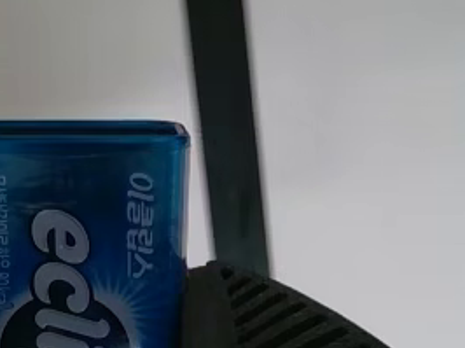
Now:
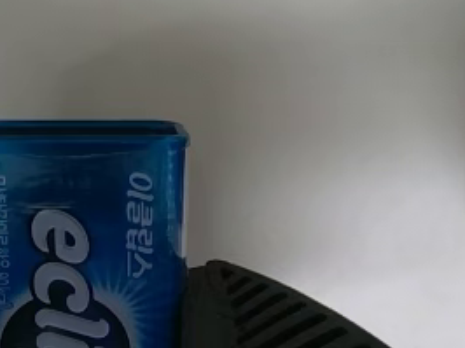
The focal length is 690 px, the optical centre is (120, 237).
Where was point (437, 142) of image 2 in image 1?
out of view
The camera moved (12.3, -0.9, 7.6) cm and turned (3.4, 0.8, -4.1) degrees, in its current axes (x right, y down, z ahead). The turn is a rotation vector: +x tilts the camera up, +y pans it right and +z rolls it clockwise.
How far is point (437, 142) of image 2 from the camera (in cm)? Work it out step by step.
Match in image 1: out of view, so can't triangulate
Depth ≈ 14.3 cm
